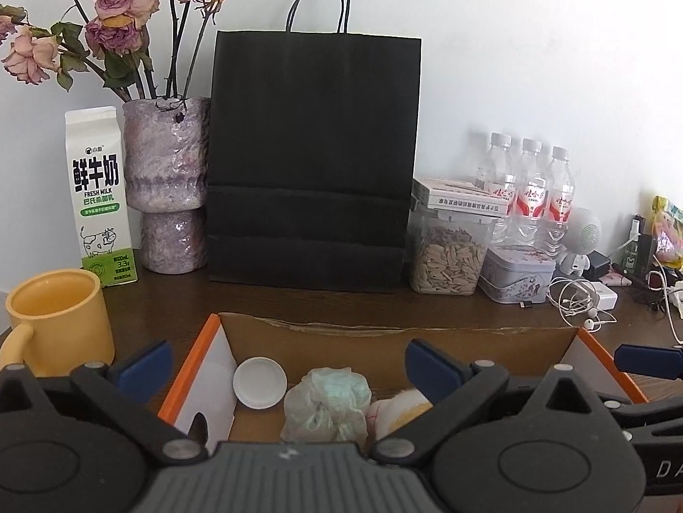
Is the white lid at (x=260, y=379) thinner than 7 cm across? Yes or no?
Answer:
yes
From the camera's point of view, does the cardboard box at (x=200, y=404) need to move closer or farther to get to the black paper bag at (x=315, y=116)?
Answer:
farther
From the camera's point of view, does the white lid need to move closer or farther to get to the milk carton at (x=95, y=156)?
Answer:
farther
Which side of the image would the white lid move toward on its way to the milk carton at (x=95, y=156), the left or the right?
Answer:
left
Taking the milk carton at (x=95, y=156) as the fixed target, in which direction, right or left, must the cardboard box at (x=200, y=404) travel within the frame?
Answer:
left
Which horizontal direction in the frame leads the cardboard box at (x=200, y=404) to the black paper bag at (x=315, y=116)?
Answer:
right
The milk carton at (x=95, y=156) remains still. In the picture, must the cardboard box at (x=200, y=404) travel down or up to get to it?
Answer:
up
